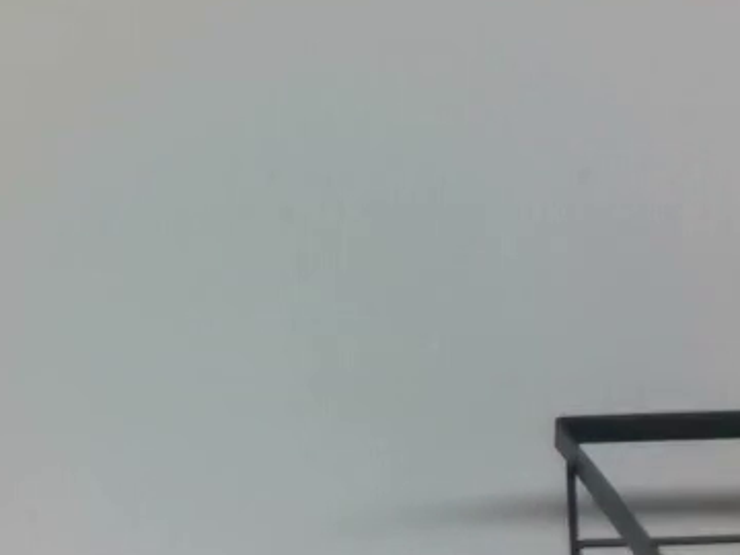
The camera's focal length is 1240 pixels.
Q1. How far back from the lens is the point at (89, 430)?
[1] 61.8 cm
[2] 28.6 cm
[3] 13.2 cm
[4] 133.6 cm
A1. 1

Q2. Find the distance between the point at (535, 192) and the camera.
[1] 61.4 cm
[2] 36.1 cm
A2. 1

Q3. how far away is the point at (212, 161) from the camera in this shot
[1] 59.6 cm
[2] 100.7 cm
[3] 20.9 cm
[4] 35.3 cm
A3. 1

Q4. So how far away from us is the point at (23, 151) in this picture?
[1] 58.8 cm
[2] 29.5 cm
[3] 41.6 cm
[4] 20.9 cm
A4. 1

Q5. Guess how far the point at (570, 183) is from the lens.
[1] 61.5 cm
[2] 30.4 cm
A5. 1

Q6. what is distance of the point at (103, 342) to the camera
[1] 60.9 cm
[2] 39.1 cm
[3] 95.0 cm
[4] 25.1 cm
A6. 1

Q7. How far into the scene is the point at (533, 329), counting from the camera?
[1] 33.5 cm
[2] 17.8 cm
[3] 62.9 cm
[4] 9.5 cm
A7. 3

